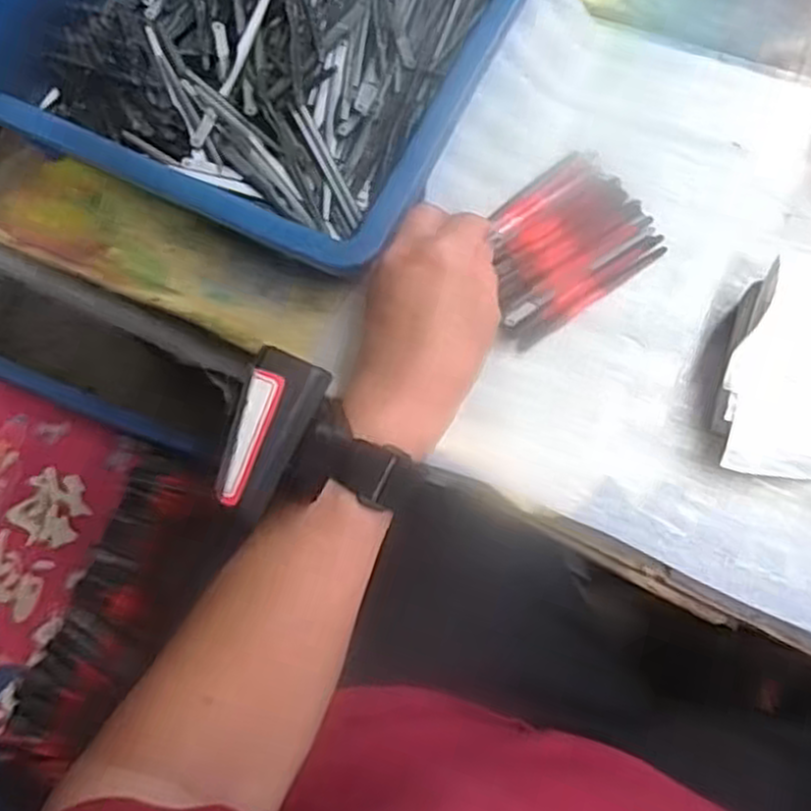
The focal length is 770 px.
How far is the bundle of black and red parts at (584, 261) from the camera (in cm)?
44.6
